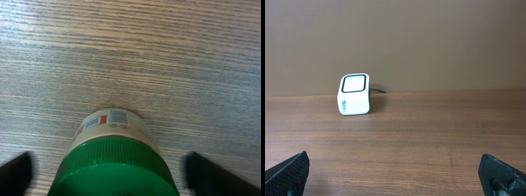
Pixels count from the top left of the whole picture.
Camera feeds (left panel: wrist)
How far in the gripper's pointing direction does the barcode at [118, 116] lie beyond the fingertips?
3.9 centimetres
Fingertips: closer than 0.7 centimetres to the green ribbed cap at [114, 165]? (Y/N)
N
